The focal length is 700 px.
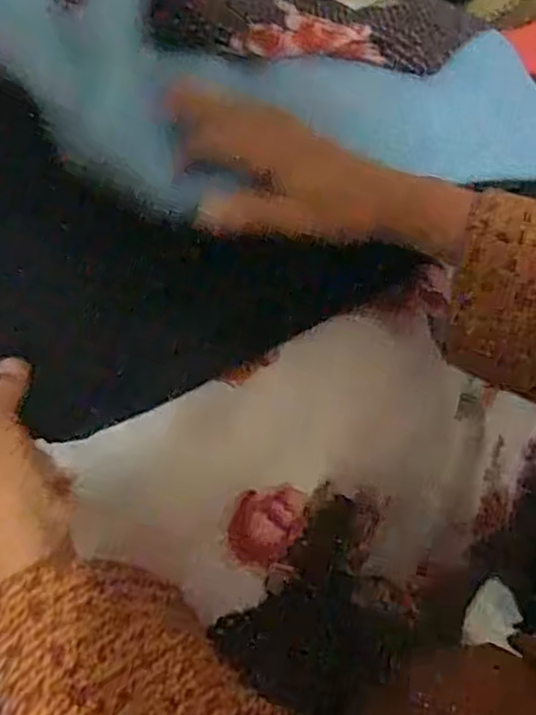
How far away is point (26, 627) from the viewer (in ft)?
1.015

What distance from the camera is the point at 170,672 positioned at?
31.7 centimetres

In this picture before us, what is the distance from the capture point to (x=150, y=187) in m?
0.366

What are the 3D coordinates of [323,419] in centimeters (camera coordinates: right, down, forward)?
(3.7, 3.4, 42.7)

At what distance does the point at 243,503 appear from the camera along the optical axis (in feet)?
1.368

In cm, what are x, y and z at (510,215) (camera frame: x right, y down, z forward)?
(13.2, -7.7, 35.4)

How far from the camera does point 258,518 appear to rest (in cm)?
41.5

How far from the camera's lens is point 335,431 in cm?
42.9

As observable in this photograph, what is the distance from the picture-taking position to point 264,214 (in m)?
0.371

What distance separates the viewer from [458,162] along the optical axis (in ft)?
1.707

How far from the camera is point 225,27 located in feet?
1.513

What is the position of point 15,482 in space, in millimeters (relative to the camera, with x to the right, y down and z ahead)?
(-113, 54, 342)
